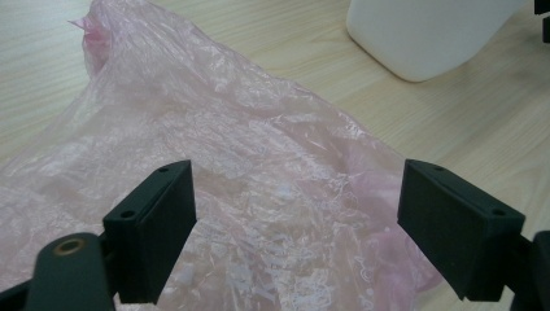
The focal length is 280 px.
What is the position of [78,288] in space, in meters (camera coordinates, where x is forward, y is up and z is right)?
(0.050, -0.024, -0.035)

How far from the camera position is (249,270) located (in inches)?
5.92

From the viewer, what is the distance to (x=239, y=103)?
0.687 feet

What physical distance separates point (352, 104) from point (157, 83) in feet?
0.493

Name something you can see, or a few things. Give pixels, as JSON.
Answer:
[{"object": "film", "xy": [260, 169]}]

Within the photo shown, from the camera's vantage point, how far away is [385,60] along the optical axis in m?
0.245

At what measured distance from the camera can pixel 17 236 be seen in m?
0.144

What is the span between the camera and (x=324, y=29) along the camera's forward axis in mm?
275

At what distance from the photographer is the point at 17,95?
18.8 cm

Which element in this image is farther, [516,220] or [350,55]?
[350,55]

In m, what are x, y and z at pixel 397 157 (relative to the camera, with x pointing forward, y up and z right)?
(0.198, -0.002, 0.087)

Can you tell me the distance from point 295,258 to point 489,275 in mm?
102

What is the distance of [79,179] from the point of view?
16.4cm

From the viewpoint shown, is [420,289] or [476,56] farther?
[476,56]

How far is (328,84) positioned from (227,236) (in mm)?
145

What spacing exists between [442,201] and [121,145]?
7.02 inches

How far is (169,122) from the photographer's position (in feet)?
0.635

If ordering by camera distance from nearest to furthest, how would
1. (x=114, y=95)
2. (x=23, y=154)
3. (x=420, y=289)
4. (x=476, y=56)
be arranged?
(x=420, y=289) → (x=23, y=154) → (x=114, y=95) → (x=476, y=56)
